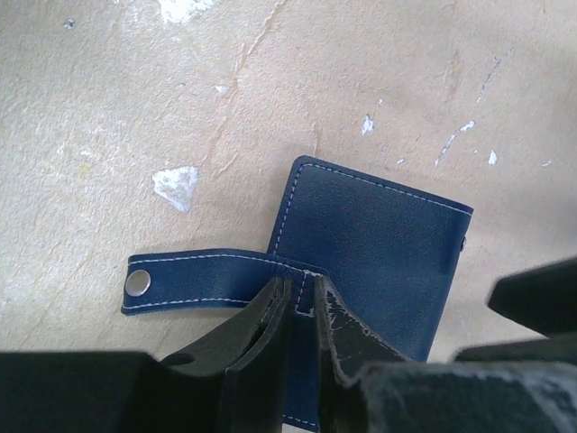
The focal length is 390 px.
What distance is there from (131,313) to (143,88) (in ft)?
0.276

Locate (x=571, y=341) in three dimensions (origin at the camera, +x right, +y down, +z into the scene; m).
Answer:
(0.061, 0.027, 0.078)

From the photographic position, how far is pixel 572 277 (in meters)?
0.116

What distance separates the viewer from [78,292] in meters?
0.148

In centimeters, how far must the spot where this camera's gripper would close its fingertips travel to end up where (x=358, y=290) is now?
2.4

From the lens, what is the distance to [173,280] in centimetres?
14.6

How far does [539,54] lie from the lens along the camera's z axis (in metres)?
0.191

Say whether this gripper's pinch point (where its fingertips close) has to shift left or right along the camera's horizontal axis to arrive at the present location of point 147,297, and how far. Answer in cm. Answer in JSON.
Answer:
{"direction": "left", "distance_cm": 5.7}

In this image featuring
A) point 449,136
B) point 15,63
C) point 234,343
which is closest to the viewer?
point 234,343

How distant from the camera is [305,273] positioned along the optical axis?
0.151m

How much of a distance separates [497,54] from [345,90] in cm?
8.5

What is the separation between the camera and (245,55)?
0.514 feet

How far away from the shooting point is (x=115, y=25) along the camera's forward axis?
14.5 cm

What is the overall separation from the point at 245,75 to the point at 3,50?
8.1cm

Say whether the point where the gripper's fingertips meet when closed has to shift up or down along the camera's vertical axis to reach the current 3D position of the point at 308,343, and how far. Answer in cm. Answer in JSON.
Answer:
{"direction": "down", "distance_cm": 2.3}

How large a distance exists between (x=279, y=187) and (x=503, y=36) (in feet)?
0.452

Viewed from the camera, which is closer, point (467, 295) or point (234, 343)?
point (234, 343)

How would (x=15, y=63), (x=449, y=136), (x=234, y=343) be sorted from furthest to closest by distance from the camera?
1. (x=449, y=136)
2. (x=15, y=63)
3. (x=234, y=343)

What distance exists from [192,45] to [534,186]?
181 millimetres

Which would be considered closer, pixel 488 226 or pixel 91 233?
pixel 91 233

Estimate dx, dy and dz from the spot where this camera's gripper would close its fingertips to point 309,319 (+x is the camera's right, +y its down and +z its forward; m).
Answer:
(0.003, 0.014, 0.002)

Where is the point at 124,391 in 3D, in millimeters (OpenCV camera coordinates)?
(-13, 14, 32)

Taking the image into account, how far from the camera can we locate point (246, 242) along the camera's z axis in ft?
0.530

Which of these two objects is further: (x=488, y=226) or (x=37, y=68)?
(x=488, y=226)

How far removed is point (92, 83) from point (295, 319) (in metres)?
0.114

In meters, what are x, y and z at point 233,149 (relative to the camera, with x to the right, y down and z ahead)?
(-0.022, -0.027, 0.158)

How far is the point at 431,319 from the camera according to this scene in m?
0.153
